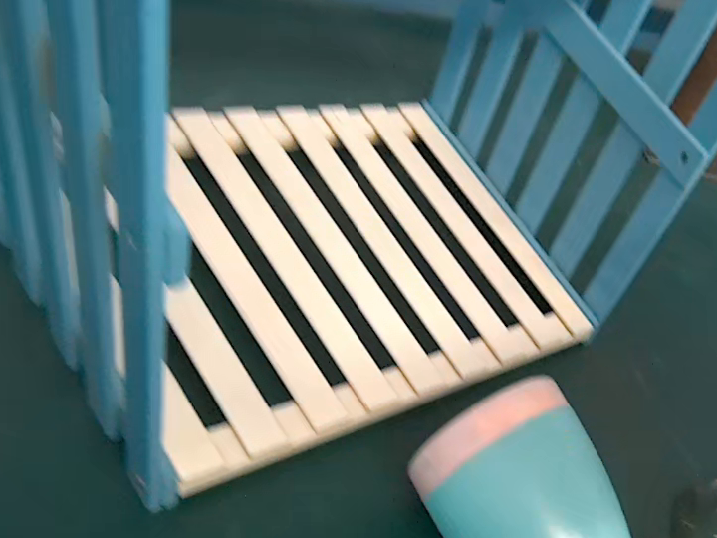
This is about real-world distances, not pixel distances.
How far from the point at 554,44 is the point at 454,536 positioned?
28.8cm

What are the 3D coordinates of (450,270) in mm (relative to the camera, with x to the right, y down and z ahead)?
(56, 2, 416)

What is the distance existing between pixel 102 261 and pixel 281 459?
117 mm

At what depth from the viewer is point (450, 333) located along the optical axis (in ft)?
1.25

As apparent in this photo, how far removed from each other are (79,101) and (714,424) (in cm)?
37.7

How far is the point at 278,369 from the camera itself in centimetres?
33.9

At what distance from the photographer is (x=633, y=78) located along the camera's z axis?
37.2 centimetres

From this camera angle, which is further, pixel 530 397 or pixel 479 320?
pixel 479 320

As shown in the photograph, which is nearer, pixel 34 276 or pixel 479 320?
pixel 34 276

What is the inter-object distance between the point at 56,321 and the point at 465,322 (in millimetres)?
195

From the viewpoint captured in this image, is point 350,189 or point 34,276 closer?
point 34,276

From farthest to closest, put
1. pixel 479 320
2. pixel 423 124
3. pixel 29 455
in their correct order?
pixel 423 124
pixel 479 320
pixel 29 455

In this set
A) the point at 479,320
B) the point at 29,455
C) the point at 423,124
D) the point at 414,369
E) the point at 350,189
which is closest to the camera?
the point at 29,455

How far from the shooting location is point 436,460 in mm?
270

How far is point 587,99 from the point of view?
0.40 meters

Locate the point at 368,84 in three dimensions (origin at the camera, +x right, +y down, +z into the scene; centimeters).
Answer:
(1.4, -11.6, 52.3)

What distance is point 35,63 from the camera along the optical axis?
24.3 cm

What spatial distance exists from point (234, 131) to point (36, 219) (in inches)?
6.50

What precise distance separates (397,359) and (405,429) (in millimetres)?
36

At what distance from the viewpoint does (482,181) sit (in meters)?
0.48

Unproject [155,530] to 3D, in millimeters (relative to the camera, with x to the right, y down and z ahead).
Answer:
(-79, 100, 288)

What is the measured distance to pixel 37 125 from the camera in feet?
0.85

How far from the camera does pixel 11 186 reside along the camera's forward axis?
0.30 m
